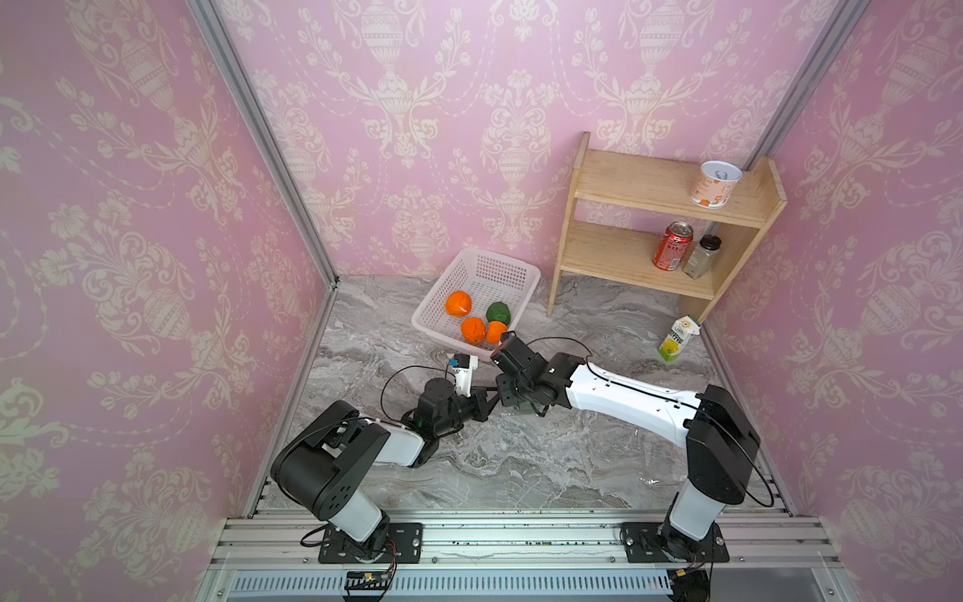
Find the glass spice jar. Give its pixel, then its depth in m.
(697, 265), 0.898 m
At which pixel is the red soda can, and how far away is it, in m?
(669, 252), 0.898 m
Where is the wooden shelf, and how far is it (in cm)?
(673, 258), 90.4 cm
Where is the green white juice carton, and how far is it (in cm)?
(683, 329), 93.5 cm
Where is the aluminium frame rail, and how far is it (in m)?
(472, 555), 0.745 m
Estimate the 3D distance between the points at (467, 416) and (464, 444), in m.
0.140
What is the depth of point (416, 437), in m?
0.661
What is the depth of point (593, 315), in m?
1.135
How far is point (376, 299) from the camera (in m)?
1.176
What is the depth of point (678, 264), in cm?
92.7
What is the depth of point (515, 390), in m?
0.735
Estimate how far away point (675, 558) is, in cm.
72.5
